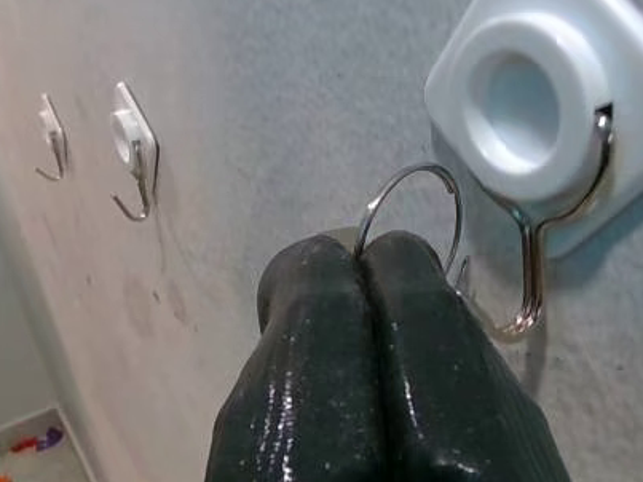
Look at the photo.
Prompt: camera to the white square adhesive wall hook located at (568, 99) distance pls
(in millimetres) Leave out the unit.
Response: 91

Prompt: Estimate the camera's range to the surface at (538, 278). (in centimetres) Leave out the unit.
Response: 11.5

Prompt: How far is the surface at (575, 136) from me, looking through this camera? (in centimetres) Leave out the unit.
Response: 9.2

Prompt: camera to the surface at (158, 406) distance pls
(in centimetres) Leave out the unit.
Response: 48.4

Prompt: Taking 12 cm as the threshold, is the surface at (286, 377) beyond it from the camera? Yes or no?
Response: No.

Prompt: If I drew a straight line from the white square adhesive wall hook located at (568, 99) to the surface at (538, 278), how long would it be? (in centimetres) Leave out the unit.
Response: 3.6

